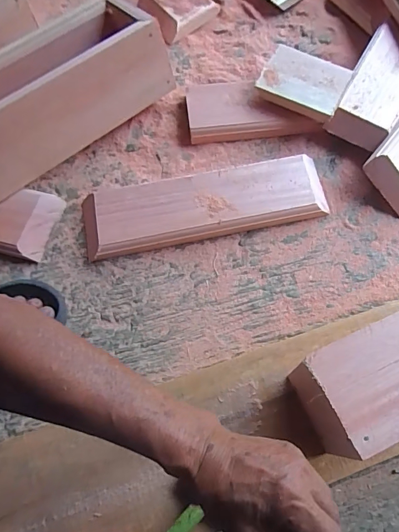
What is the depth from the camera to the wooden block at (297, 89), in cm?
65.3
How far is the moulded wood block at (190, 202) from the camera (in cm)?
61.3
